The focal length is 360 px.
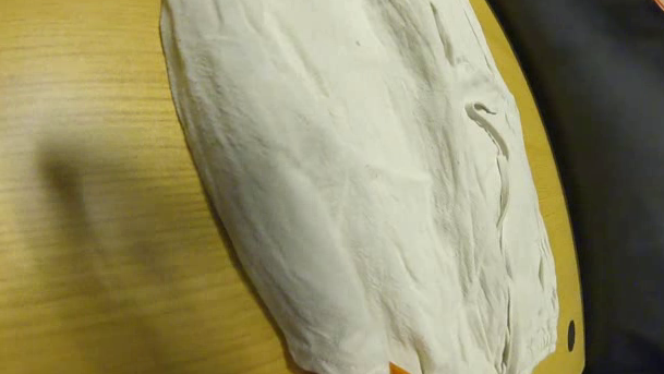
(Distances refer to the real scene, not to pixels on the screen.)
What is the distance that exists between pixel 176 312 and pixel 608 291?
0.74m

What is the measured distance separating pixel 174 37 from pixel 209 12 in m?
0.02

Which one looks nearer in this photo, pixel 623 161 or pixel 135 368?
pixel 135 368

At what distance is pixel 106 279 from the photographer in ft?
0.29

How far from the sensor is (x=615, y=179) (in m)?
0.51

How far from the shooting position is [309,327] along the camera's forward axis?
11.6 centimetres

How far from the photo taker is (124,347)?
0.277 feet

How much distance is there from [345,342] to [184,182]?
87 mm

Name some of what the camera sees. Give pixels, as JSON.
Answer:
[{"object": "cream trousers", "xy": [342, 113]}, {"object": "wooden table", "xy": [26, 255]}]

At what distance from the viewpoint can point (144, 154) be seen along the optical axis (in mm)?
107

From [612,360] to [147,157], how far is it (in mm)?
858

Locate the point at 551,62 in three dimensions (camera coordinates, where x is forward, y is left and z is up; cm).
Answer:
(60.4, -45.9, 32.2)

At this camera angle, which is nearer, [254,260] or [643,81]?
[254,260]

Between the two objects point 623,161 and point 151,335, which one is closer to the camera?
point 151,335

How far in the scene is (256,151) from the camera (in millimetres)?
120

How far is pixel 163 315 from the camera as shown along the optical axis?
0.316 ft

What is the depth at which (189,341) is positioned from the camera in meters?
0.10

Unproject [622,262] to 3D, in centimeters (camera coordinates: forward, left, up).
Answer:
(49.2, -56.2, -15.1)
